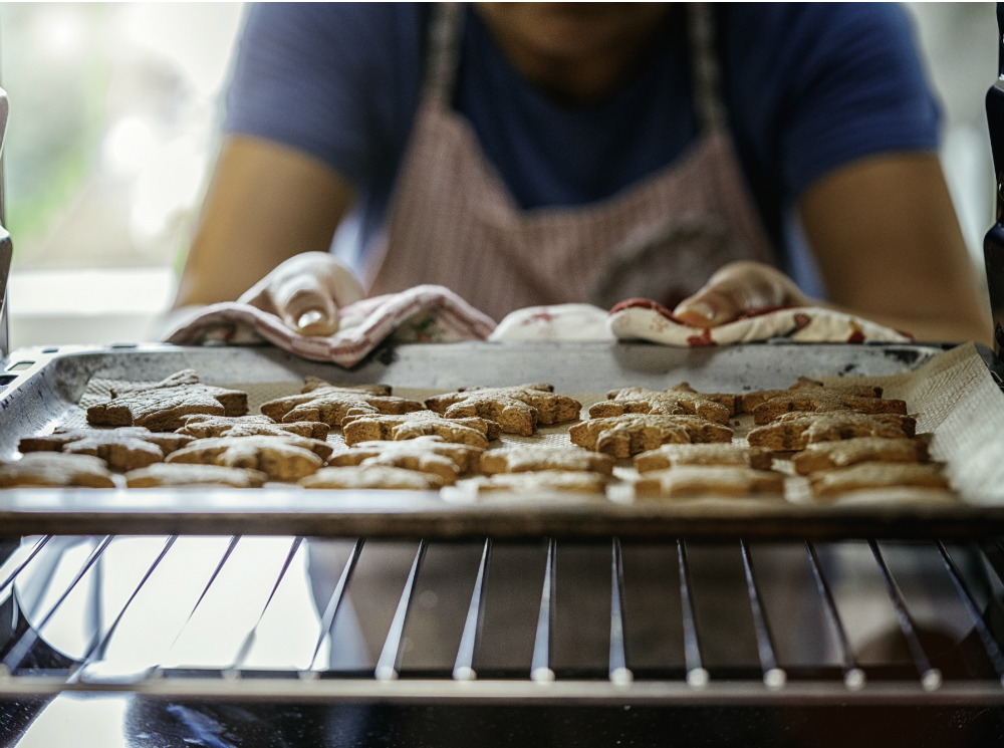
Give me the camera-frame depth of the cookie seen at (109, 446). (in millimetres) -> 532mm
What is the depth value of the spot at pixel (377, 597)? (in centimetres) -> 74.4cm
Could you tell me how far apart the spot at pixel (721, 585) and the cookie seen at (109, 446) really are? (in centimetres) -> 36.0cm
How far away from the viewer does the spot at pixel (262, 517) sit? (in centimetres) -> 43.8cm
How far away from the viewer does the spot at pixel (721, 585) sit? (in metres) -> 0.740m
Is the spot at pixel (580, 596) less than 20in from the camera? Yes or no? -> no
